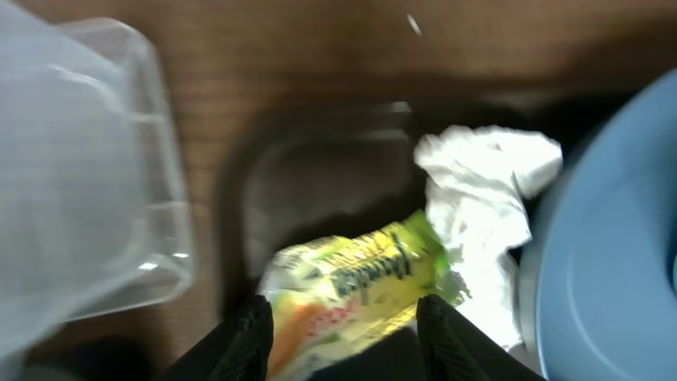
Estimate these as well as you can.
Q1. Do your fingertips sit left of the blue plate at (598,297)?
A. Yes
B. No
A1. A.

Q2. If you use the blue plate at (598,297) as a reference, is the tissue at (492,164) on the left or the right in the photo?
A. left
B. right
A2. A.

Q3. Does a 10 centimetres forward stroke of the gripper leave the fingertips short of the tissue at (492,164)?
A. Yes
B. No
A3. B.

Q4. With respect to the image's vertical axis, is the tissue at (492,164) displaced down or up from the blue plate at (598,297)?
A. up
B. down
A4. A.

